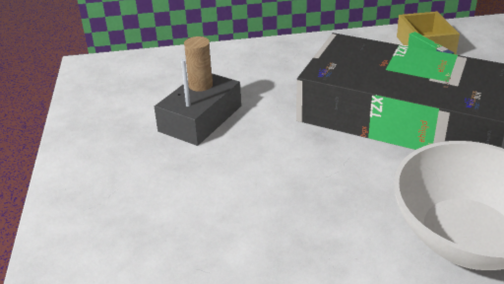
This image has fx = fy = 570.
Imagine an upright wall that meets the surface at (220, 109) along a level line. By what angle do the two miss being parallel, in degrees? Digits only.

0

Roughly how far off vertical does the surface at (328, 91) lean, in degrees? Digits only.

0

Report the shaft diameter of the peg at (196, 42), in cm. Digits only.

3

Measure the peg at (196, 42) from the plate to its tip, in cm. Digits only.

6

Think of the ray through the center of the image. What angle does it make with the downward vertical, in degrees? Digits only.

53

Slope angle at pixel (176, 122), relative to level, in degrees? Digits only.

90

